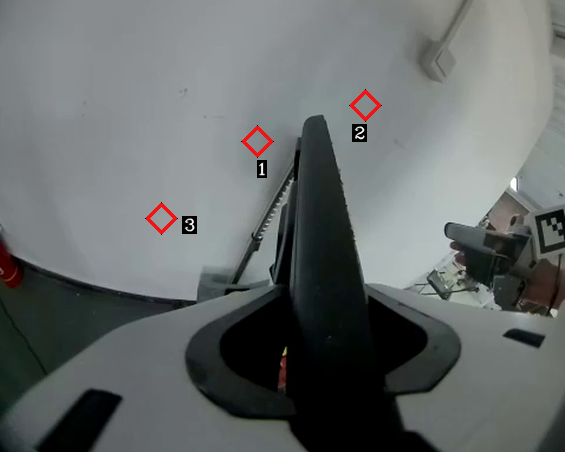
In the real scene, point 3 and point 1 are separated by 0.370 metres, point to point.
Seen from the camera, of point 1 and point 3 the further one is point 3.
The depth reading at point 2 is 0.354 metres.
